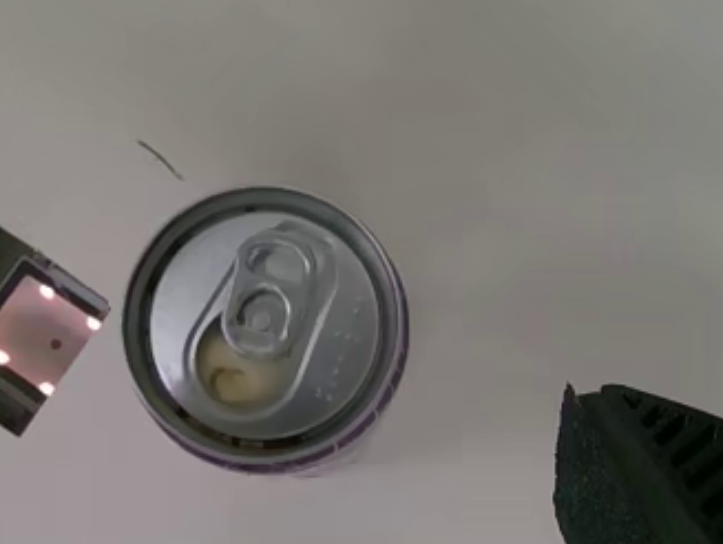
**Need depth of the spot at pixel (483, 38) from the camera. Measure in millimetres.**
Around 349 millimetres

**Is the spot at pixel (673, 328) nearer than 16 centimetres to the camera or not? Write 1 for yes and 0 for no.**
0

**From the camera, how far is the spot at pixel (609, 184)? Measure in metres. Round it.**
Around 0.34 metres

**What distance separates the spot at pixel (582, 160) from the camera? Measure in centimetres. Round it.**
Around 34 centimetres

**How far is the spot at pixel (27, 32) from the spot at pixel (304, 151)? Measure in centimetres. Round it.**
Around 12 centimetres

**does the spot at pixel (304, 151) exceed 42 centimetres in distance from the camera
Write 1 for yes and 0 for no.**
0

